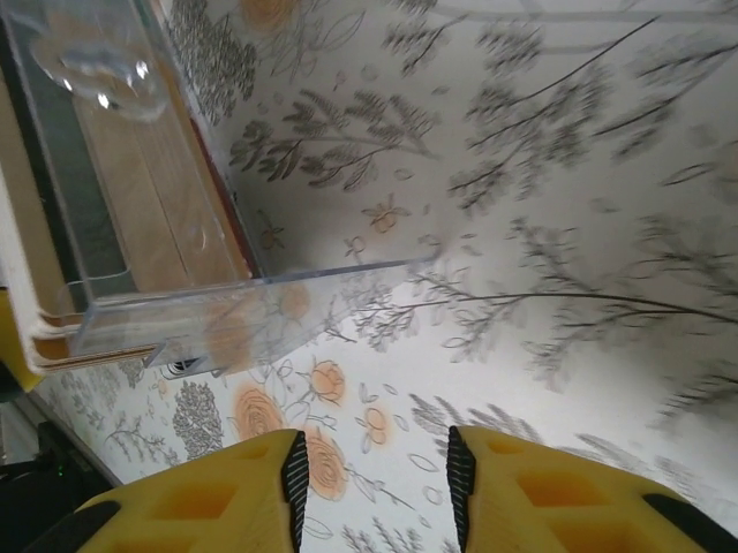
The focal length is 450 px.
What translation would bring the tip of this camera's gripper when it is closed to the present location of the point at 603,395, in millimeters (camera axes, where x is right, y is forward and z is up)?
(58, 21, 5)

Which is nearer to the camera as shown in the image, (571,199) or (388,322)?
(571,199)

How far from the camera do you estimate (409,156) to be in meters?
0.144

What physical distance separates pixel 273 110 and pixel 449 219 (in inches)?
3.67

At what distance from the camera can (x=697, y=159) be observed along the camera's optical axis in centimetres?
9.7

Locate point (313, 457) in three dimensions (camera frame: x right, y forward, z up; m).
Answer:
(-0.025, 0.191, -0.077)

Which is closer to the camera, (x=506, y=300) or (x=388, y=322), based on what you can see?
(x=506, y=300)

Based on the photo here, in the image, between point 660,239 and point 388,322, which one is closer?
point 660,239

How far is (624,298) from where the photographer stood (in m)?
0.109

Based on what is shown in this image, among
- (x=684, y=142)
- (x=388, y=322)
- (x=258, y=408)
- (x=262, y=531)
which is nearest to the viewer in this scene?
(x=262, y=531)

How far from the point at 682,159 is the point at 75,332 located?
0.434 ft

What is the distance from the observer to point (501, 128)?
0.408 ft

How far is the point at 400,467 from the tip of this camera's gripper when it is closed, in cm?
7.5

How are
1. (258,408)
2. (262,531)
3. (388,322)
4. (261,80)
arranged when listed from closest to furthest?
(262,531) → (388,322) → (261,80) → (258,408)

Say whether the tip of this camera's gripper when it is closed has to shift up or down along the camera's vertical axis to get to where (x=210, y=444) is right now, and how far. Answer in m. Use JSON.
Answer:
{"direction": "down", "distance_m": 0.057}

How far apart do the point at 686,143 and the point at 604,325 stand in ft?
0.149

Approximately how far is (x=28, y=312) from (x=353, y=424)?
0.386 feet

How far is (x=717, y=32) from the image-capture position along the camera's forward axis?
0.093m

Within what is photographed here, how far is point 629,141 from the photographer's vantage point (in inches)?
4.14

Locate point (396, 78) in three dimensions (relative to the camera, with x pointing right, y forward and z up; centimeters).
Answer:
(0.8, 14.4, 6.4)

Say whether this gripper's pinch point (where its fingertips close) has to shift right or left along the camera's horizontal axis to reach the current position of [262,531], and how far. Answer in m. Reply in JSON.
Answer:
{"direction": "left", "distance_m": 0.016}

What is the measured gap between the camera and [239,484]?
0.069m

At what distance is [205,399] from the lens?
0.244 metres

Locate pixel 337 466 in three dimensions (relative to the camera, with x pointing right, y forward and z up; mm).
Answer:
(-14, 182, -77)

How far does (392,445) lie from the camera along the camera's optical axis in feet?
0.531

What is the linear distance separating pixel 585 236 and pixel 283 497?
9.2 cm
